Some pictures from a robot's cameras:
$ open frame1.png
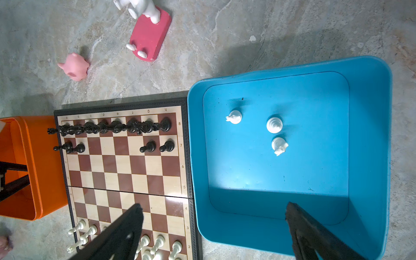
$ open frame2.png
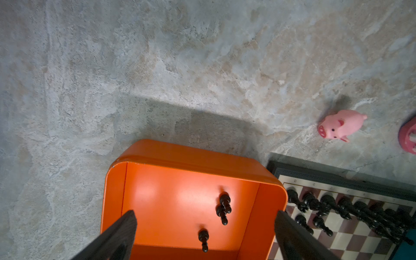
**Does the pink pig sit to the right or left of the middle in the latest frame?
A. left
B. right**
B. right

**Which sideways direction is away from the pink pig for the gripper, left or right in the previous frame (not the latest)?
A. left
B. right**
B. right

